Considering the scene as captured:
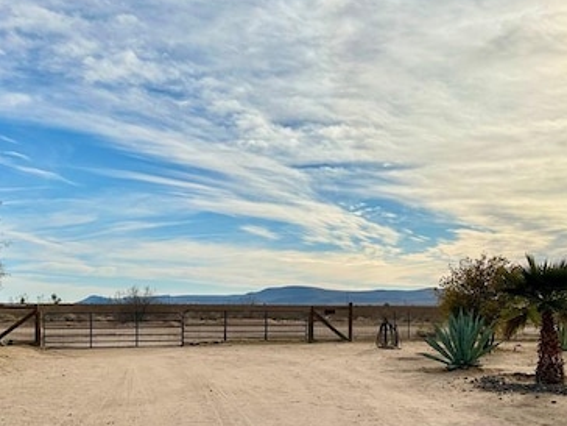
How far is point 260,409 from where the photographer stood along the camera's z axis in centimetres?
1134

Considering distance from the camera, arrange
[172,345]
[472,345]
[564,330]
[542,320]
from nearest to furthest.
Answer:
[542,320]
[472,345]
[564,330]
[172,345]

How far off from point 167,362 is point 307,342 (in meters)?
11.4

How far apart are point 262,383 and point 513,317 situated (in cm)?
563

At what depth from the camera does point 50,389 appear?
1461cm

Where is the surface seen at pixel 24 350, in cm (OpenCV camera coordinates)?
(-980, 524, 2630)

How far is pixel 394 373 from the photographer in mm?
16647

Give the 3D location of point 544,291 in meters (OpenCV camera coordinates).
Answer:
(5.32, 1.59, 13.63)

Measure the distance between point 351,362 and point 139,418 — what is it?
1016cm

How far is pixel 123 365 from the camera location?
2032 cm

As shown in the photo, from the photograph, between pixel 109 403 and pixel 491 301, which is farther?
pixel 491 301

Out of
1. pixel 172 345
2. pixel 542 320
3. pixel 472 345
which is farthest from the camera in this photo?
pixel 172 345

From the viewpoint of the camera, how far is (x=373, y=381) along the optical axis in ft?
49.8

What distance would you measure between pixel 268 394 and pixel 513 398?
461 cm

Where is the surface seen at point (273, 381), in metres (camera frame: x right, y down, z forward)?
(-0.22, 3.80, 15.23)

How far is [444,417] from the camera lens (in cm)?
1047

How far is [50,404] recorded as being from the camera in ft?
40.4

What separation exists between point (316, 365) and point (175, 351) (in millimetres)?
9677

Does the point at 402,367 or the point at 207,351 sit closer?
the point at 402,367

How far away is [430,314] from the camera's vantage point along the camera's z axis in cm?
4448

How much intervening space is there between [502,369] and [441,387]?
147 inches

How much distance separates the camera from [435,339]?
18.6m

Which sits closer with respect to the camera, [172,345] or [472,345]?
[472,345]
